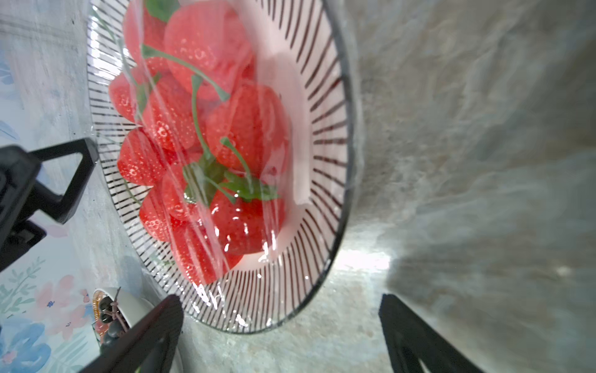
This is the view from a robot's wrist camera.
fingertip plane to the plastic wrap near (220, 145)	3.5 centimeters
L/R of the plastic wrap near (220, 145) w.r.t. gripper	left
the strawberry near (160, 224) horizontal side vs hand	left
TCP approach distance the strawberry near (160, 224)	4.5 centimeters
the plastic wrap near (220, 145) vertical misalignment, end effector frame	5.9 centimeters up
